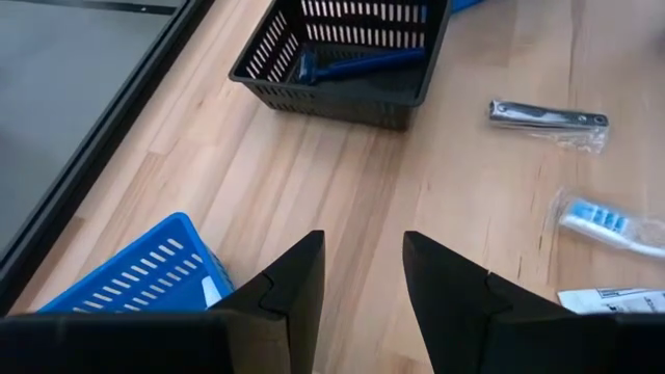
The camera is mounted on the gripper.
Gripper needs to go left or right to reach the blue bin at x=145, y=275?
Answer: Left.
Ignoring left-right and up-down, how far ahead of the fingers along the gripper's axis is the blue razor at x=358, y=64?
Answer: 22.5 cm.
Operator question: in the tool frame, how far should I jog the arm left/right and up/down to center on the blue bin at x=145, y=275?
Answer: Left 13.9 cm / down 7.7 cm.
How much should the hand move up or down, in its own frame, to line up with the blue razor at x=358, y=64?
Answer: Up 5.8 cm.
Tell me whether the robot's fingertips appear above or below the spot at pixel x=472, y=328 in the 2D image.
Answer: Above.
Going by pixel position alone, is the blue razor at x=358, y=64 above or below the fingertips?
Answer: Above.
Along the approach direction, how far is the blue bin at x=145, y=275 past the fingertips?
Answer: 9.7 cm.
